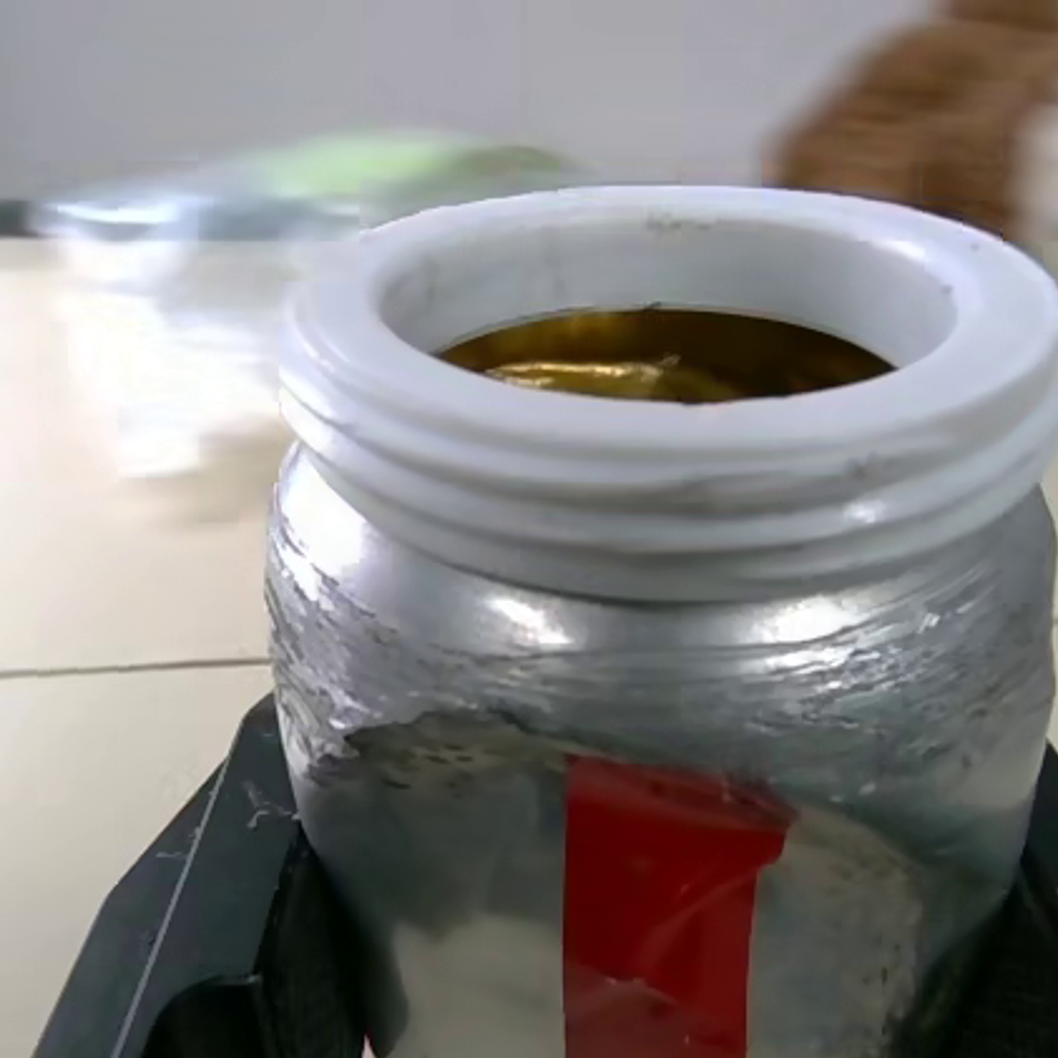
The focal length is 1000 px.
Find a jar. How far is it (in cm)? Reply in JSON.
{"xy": [659, 755], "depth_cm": 5.3}
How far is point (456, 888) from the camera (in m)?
0.059
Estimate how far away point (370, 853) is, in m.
0.061
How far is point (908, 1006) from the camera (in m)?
0.064
